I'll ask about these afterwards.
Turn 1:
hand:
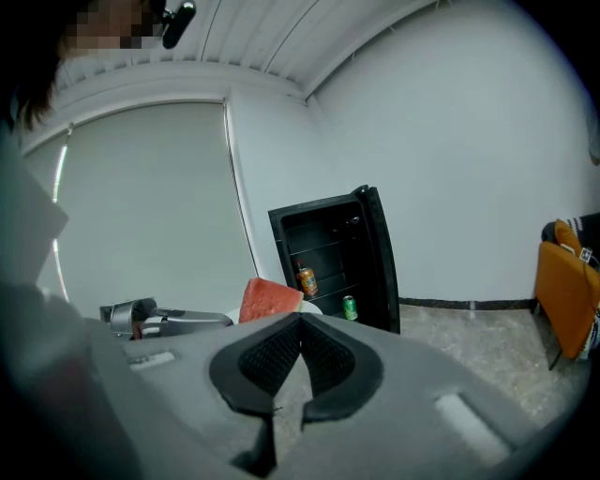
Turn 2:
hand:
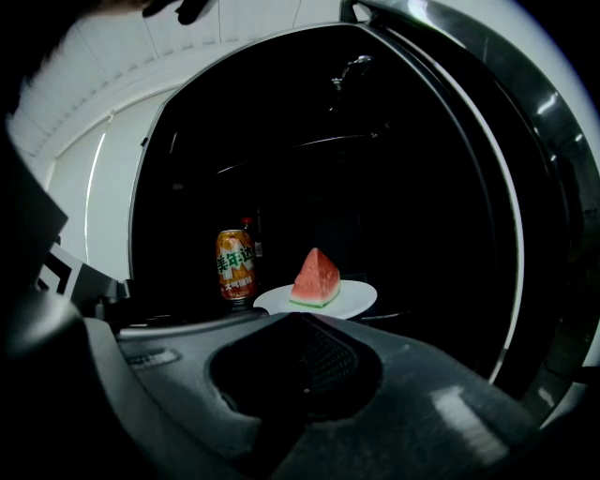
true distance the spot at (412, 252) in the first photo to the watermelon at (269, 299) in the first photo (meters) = 1.37
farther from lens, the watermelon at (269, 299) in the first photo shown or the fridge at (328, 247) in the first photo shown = fridge
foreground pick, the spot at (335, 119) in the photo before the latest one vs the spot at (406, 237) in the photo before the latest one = spot at (406, 237) in the photo before the latest one
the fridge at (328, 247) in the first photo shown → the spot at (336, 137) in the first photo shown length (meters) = 1.29
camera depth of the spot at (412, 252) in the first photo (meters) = 1.06
